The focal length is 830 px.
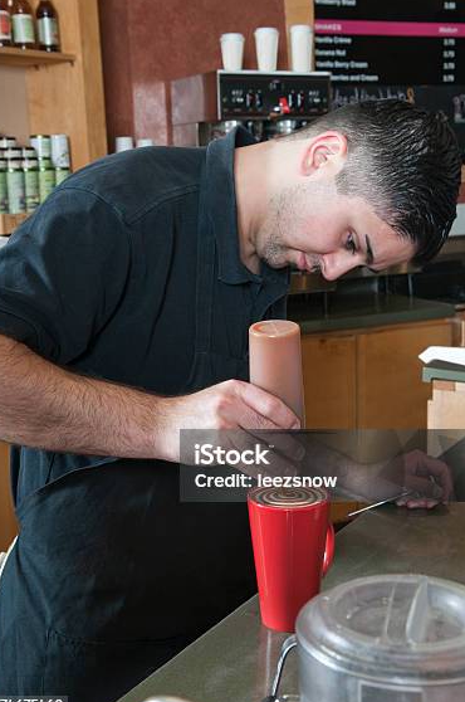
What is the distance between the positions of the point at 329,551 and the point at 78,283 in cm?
46

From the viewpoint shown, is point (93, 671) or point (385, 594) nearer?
point (385, 594)

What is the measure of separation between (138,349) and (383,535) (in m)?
0.44

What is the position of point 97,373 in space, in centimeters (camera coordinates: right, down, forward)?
(-19, 3, 118)

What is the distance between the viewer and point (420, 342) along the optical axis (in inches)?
125

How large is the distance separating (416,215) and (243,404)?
399 millimetres

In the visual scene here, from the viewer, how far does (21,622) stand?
1184 millimetres

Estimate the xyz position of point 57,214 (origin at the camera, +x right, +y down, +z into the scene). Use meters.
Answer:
(-0.23, -0.18, 1.07)

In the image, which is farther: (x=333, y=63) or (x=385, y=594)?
(x=333, y=63)

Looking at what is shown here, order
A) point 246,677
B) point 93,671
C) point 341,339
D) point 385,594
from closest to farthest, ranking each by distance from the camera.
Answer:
1. point 385,594
2. point 246,677
3. point 93,671
4. point 341,339

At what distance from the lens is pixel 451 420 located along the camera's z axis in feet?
5.94

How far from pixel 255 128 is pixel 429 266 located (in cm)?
103

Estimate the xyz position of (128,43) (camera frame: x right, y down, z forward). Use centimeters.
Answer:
(-38, -112, 300)

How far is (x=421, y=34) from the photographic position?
3.52 metres

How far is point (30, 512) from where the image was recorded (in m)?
1.18

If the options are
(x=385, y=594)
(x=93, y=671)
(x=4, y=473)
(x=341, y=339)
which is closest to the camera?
(x=385, y=594)

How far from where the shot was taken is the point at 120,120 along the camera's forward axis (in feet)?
10.00

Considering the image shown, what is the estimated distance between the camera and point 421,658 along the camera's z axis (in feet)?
1.64

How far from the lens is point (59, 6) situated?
107 inches

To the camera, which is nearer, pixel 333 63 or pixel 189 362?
pixel 189 362

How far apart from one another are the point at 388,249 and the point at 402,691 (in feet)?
2.55

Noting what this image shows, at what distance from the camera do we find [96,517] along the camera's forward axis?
45.2 inches

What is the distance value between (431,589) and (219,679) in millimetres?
333
